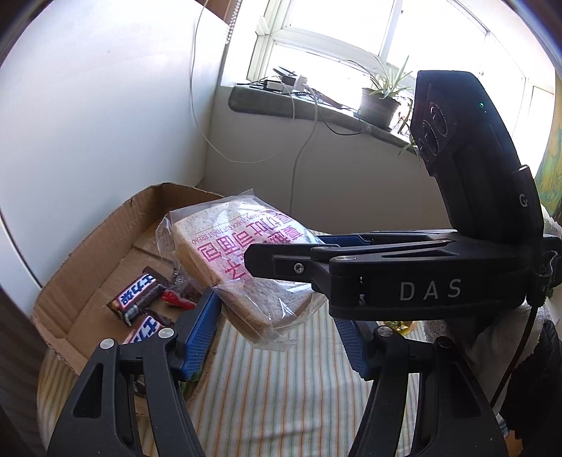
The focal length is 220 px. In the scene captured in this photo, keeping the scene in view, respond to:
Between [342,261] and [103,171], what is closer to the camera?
[342,261]

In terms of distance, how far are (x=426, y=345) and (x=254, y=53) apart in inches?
55.31

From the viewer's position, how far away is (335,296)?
0.206 feet

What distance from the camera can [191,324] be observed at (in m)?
0.080

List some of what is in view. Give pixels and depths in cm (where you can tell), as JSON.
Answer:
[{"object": "white-framed window", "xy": [351, 39]}, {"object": "pale wall", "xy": [334, 183], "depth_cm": 67.7}, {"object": "potted plant", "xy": [381, 102], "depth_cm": 52.7}]

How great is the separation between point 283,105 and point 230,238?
55.7 centimetres

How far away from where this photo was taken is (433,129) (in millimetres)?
79

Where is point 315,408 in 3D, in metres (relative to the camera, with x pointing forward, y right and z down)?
(0.157, 0.038, 0.170)

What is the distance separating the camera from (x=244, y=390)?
0.528 feet

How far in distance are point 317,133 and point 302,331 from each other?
21.68 inches

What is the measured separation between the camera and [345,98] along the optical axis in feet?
3.714

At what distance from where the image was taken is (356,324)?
0.078m

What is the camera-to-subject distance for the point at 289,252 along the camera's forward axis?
0.102 meters

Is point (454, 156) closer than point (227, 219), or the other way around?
point (454, 156)

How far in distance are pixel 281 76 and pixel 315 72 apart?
0.714 meters

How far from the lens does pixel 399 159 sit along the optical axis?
23.94 inches

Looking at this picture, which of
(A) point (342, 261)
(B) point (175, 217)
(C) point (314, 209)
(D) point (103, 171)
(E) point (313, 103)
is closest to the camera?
(A) point (342, 261)

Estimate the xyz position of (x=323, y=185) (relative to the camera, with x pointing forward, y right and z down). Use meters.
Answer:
(0.684, 0.153, -0.158)
